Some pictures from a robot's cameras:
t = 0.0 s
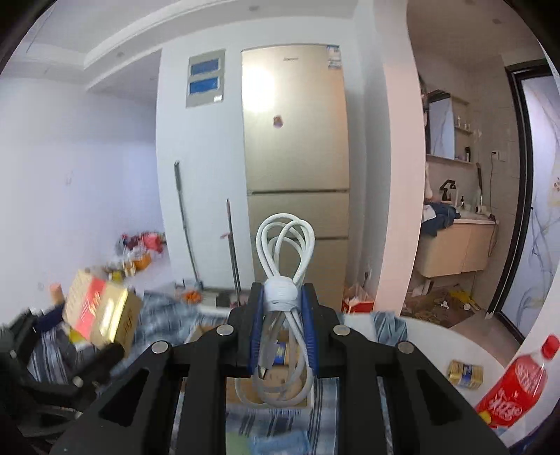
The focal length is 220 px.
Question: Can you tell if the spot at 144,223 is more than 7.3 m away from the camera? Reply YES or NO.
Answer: NO.

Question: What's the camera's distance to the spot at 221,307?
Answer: It's about 1.70 m away.

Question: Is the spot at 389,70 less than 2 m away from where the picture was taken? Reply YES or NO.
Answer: YES.

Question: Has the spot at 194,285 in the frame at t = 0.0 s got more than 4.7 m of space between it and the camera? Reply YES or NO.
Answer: NO.

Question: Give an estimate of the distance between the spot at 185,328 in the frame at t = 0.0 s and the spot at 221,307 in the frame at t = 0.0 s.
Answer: Best guess: 1.33 m.

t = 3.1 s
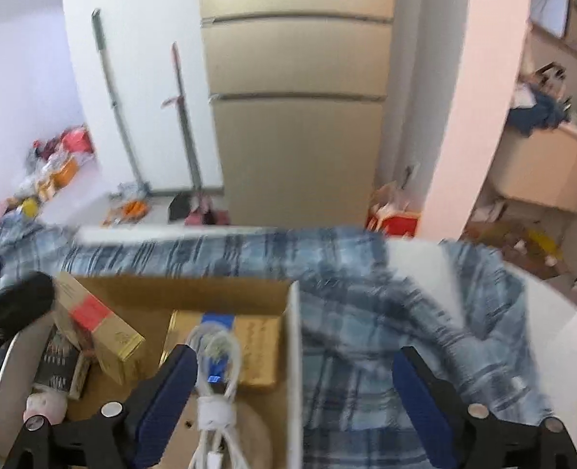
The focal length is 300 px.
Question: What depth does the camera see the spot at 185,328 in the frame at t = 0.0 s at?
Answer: It's about 0.46 m away.

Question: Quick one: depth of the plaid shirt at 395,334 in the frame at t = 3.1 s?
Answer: I'd estimate 0.21 m.

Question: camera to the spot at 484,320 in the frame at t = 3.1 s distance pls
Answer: 0.22 m from the camera.

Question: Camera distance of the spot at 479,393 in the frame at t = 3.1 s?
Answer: That's 0.14 m.

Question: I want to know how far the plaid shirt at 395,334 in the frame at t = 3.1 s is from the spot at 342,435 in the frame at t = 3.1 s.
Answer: Somewhere around 0.09 m.

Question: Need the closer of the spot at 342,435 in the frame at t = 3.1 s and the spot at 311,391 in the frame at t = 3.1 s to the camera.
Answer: The spot at 342,435 in the frame at t = 3.1 s is nearer the lens.

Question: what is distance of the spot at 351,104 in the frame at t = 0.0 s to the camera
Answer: It's roughly 1.34 m from the lens.

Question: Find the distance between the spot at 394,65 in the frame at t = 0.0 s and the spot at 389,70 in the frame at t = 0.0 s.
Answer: Around 0.06 m, point to point.

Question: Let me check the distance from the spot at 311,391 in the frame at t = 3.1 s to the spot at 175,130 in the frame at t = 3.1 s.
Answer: Estimated: 1.53 m.

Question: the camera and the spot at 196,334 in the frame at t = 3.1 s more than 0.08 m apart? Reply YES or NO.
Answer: YES.

